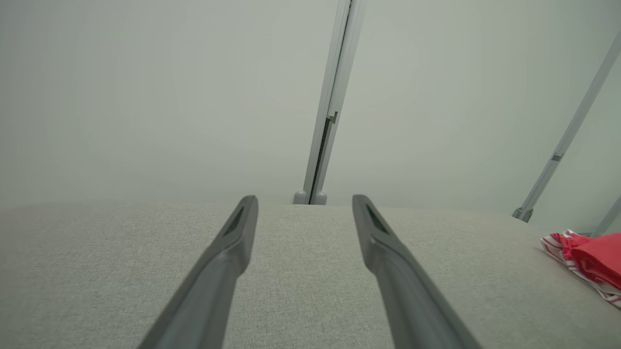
The spot at <178, 55> appears at a camera distance of 53.8 cm.
Subtracting the depth of the spot at <536, 325> from that of the spot at <562, 127> gives 63.5 cm.
Measured from the camera, the spot at <305, 126> is 68.4 cm away.
The spot at <553, 100> sits 83.1 cm from the camera.
